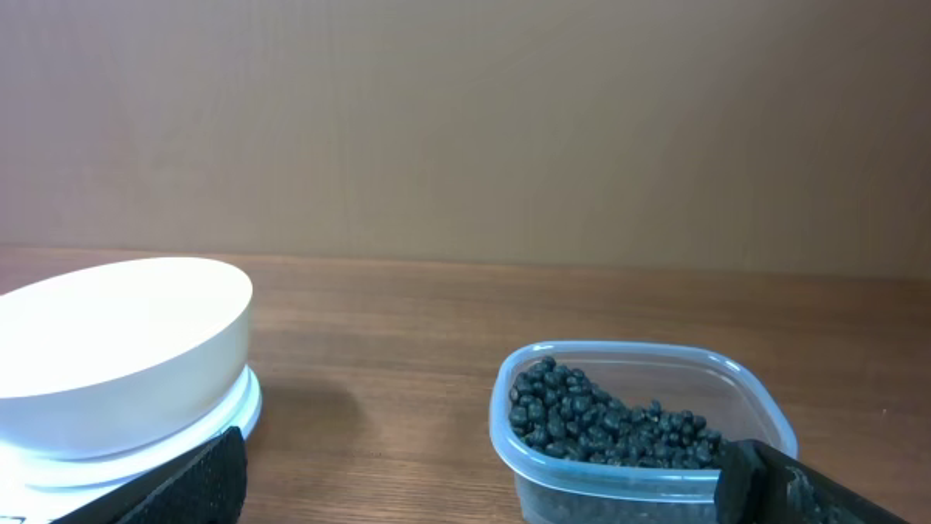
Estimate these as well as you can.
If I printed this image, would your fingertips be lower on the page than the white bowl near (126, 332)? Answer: yes
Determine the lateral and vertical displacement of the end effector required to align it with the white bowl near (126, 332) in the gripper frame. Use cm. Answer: left 27.8 centimeters and down 12.3 centimeters
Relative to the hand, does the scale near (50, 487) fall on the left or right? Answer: left
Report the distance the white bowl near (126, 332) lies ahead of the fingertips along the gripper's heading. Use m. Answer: 0.252 meters
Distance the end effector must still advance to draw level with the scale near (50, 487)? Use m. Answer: 0.131 meters
